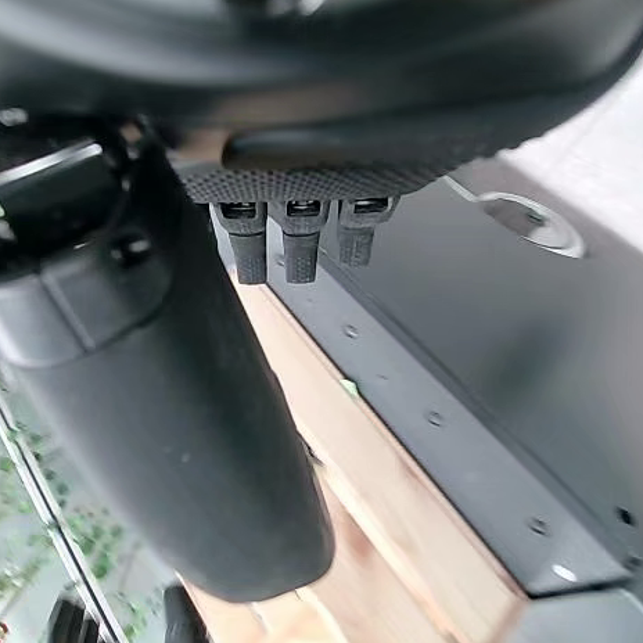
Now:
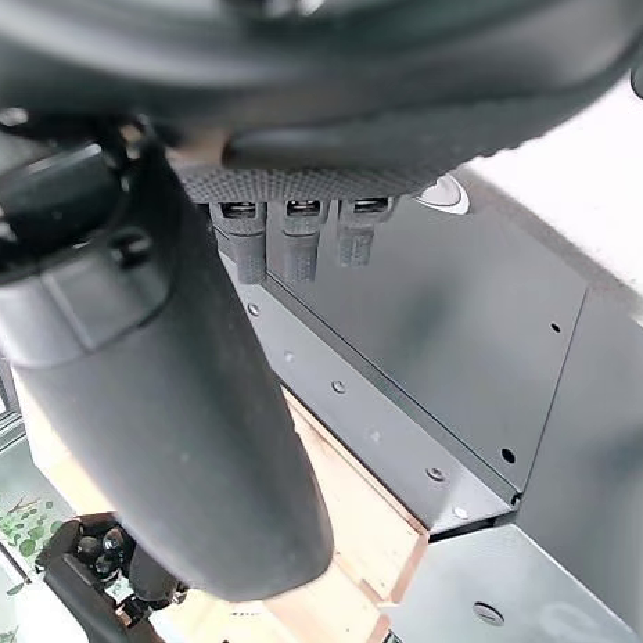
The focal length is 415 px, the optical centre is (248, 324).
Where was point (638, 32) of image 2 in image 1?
on the gripper
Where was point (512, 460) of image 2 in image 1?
[630, 523]
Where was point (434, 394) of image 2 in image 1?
[541, 439]
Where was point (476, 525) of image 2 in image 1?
[582, 591]
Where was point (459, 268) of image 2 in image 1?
[569, 312]
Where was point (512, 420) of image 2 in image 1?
[630, 480]
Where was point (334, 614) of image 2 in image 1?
out of view
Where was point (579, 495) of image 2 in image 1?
out of view
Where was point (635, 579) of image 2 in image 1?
out of view
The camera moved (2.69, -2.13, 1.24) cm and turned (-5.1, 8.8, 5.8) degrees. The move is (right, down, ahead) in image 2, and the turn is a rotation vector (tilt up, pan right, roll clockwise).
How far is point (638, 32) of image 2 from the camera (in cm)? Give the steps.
Same point in image 1: it moves with the camera, so can't triangulate
Depth ≈ 5.0 cm
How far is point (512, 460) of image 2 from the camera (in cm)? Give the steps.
Same point in image 1: (630, 523)
Lens distortion: too large to triangulate
Depth ≈ 35.0 cm
